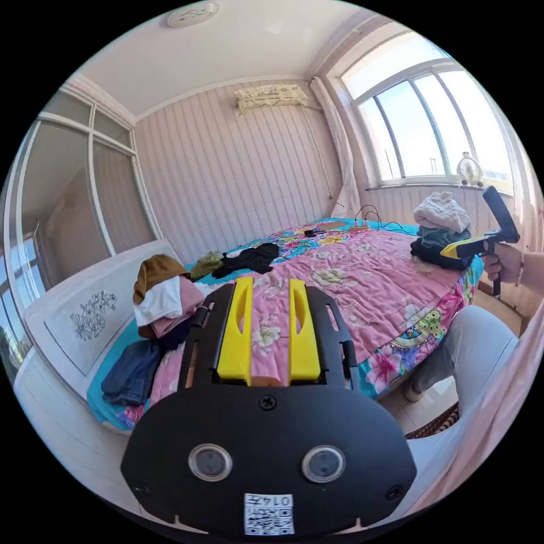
In the actual world, the spot at column 273, row 340 is how far from the spot at column 382, row 211?
(1) 2.42 m
(2) 4.84 m
(3) 9.66 m
-> (1)
Need depth of the spot at column 173, row 176 from the camera.
(1) 1.85 m
(2) 0.85 m
(3) 0.39 m
(4) 4.01 m
-> (1)
Farther one, the spot at column 273, row 340 or the spot at column 382, row 211?
(1) the spot at column 382, row 211
(2) the spot at column 273, row 340
-> (1)
I'd like the distance from the camera to the spot at column 319, row 233.
(1) 1.71 m
(2) 0.85 m
-> (1)
i need the depth for the spot at column 189, row 263
(1) 2.39 m
(2) 3.53 m
(3) 1.62 m
(4) 5.21 m
-> (1)
Quick one: depth of the spot at column 326, row 163?
(1) 2.20 m
(2) 1.24 m
(3) 0.70 m
-> (1)
How far away from the viewer does the spot at column 276, row 155 sit?
(1) 8.92 m
(2) 2.05 m
(3) 4.28 m
-> (2)
